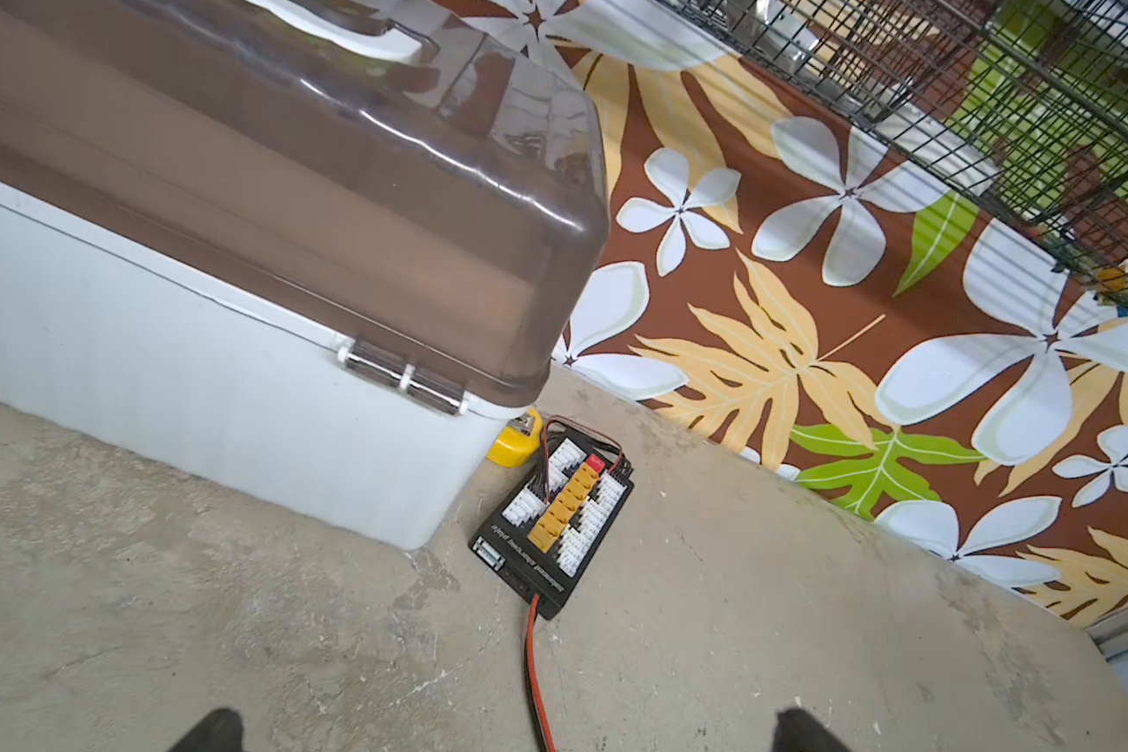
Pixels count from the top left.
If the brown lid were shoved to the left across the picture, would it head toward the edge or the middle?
The edge.

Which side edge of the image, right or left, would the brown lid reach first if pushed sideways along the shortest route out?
Left.

